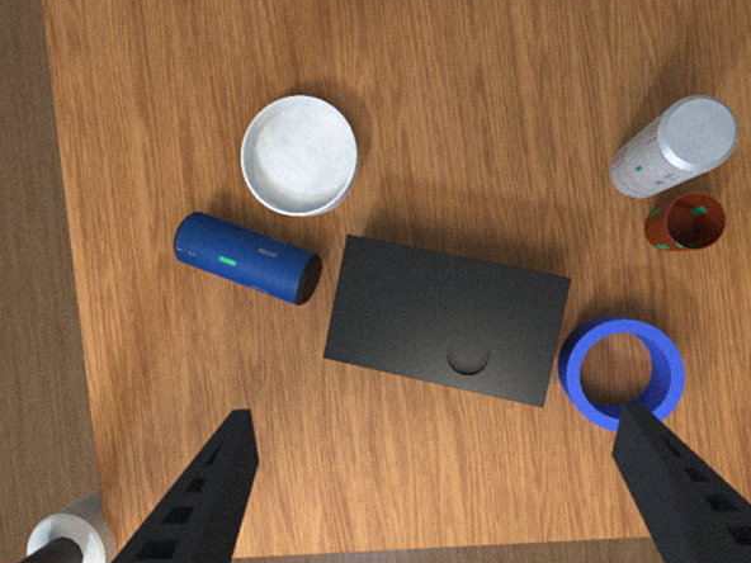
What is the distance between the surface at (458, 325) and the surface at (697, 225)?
24 cm
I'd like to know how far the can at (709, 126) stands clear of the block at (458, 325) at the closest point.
10 cm
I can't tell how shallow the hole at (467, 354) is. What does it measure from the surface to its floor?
1 cm
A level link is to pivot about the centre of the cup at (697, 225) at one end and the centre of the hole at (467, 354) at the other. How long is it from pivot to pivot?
22 cm
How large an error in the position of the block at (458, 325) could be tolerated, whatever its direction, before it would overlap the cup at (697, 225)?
9 cm
